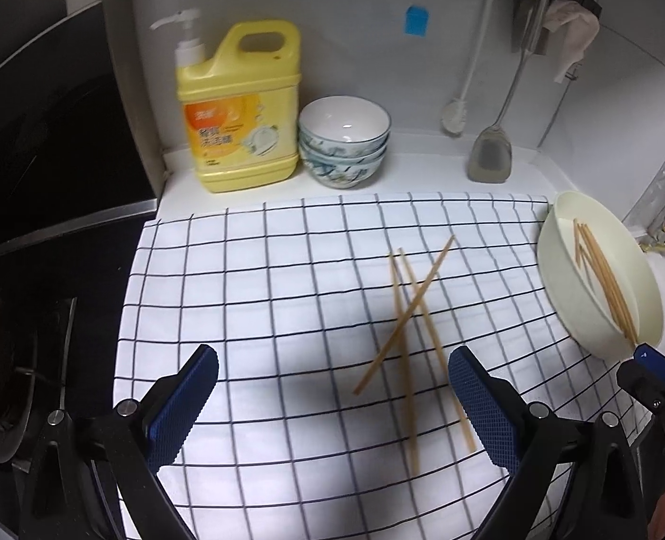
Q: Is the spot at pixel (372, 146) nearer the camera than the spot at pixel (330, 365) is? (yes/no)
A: No.
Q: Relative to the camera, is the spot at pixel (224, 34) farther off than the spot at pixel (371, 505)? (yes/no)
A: Yes.
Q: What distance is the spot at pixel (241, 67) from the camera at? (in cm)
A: The depth at the spot at pixel (241, 67) is 23.9 centimeters.
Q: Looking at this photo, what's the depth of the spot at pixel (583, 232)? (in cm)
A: The z-distance from the camera to the spot at pixel (583, 232) is 37.7 centimeters.
